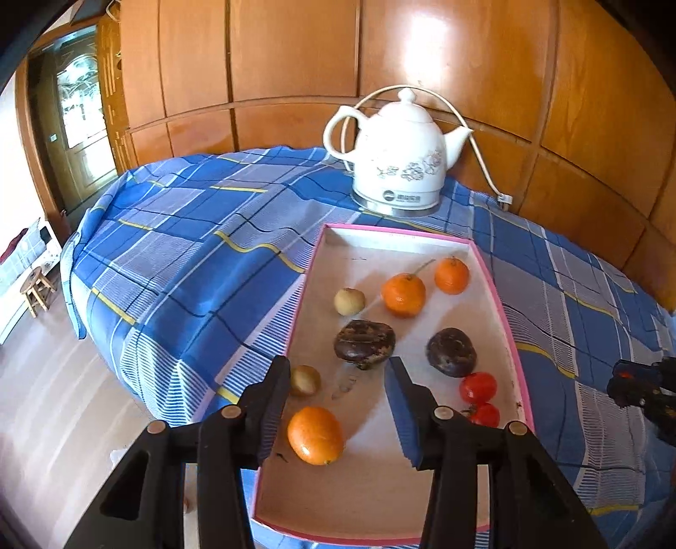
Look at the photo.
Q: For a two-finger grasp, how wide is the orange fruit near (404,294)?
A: Approximately 41 mm
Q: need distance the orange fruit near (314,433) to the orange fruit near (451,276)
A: Approximately 196 mm
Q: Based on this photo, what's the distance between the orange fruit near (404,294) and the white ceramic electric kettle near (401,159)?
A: Approximately 212 mm
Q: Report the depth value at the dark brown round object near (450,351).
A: Approximately 185 mm
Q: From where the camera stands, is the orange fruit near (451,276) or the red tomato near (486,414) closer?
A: The red tomato
